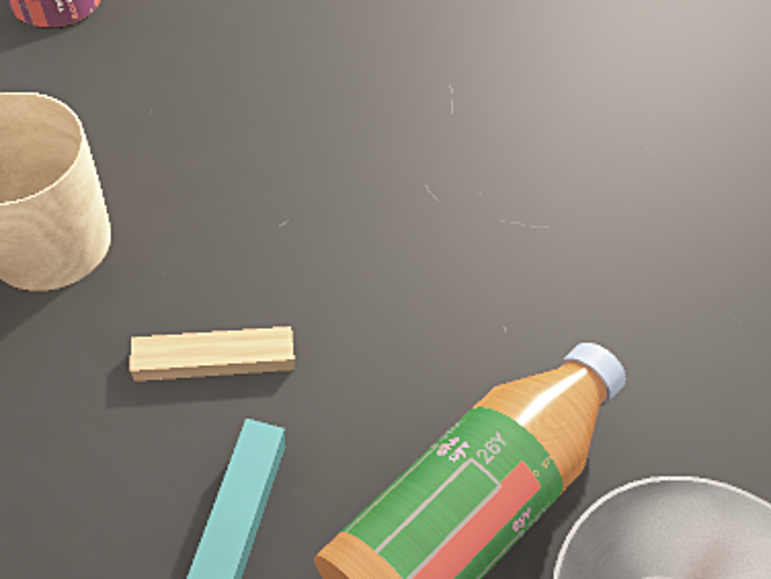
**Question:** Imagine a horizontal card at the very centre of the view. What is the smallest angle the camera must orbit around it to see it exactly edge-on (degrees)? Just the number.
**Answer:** 55

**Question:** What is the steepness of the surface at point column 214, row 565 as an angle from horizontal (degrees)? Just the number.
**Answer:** 0

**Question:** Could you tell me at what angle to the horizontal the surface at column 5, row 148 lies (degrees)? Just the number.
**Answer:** 88

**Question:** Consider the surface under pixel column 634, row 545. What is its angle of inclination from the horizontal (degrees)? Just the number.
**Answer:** 44

